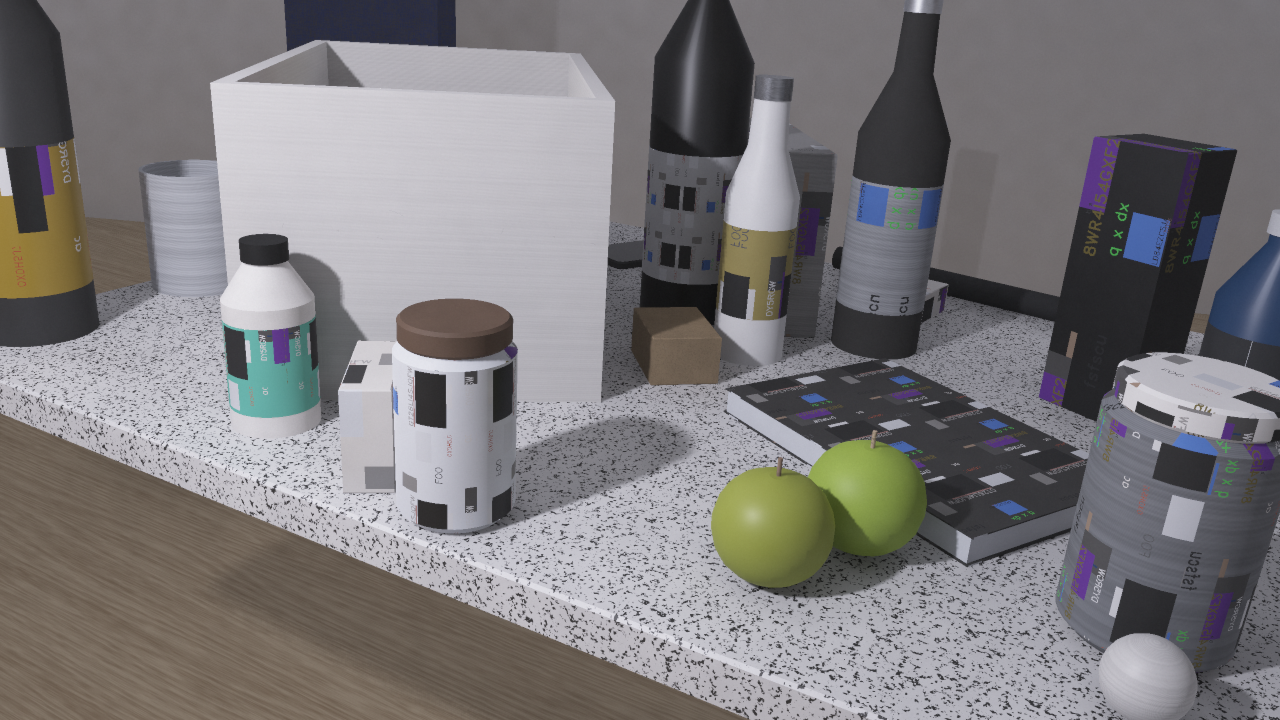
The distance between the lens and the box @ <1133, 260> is 29.2 inches.
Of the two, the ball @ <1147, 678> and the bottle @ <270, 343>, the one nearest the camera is the ball.
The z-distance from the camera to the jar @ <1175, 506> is 18.3 inches.
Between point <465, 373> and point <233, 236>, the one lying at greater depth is point <233, 236>.
